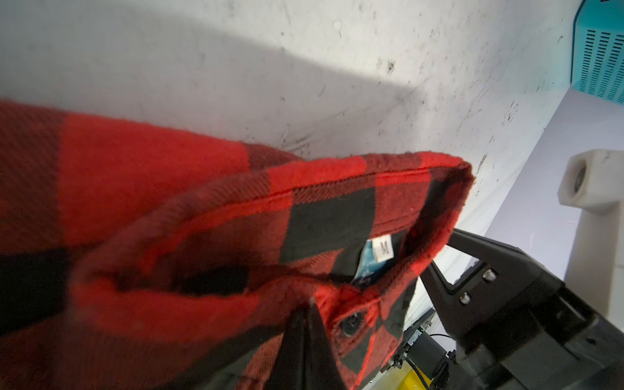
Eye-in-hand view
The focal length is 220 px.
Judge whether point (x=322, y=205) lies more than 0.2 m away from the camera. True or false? False
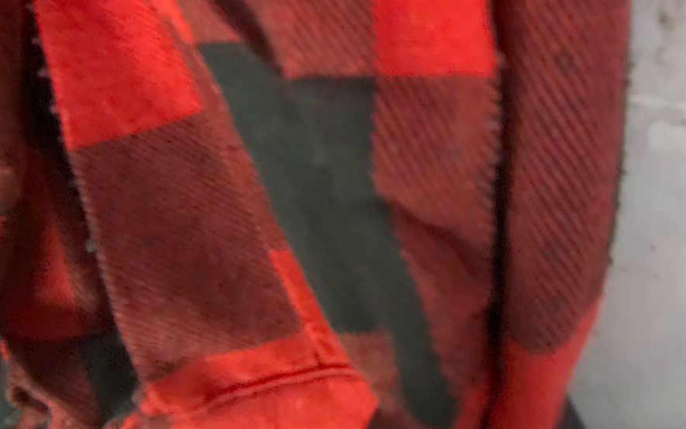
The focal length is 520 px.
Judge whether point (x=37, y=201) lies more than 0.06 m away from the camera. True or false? True
